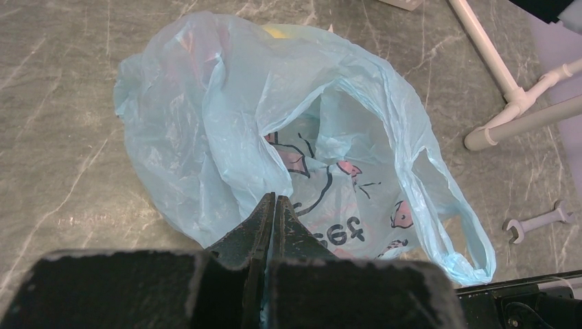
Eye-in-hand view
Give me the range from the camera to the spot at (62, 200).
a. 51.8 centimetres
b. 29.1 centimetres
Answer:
b
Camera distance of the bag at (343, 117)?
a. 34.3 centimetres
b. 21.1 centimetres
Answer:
a
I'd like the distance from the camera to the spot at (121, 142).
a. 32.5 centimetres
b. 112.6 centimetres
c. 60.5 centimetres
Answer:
a
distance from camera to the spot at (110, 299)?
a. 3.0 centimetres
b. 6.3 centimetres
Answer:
a
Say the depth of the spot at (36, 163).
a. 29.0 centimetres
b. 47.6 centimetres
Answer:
a
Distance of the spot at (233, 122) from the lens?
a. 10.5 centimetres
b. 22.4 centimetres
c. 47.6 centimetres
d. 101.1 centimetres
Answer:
b
